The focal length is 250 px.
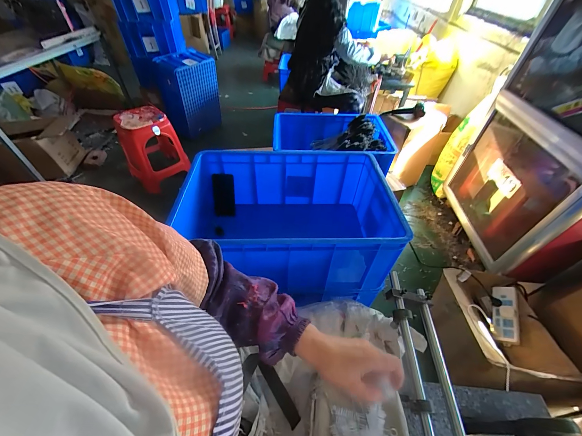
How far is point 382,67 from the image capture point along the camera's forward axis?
65.46 inches

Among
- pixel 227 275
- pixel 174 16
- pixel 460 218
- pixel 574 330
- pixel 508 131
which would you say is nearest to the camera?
pixel 227 275

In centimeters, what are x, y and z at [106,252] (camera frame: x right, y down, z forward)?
(-13.9, 2.6, 18.6)

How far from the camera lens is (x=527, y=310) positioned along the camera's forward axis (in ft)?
3.203

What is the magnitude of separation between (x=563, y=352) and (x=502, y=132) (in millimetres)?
1102

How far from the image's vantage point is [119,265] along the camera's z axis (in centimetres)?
19.6

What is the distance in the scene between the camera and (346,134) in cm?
131.1

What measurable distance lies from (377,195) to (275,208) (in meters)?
0.427

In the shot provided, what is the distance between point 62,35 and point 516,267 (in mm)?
3134

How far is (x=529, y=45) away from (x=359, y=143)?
776 millimetres

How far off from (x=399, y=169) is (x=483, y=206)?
2.228 feet

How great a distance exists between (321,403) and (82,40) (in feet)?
9.283

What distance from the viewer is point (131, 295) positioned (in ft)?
0.625

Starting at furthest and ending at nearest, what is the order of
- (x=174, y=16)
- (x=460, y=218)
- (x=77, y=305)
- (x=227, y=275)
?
(x=174, y=16)
(x=460, y=218)
(x=227, y=275)
(x=77, y=305)

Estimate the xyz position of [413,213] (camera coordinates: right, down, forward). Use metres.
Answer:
(0.870, -0.033, 1.752)

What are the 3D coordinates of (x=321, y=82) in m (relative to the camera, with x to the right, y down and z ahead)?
(0.207, -0.909, 1.661)

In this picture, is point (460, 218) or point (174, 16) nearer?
point (460, 218)

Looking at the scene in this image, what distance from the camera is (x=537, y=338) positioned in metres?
0.909

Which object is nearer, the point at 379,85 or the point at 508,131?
the point at 508,131

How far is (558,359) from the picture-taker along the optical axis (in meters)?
0.839

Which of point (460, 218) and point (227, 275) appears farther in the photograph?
point (460, 218)

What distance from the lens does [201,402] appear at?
0.185 m

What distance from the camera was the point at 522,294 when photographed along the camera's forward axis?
1.031 m
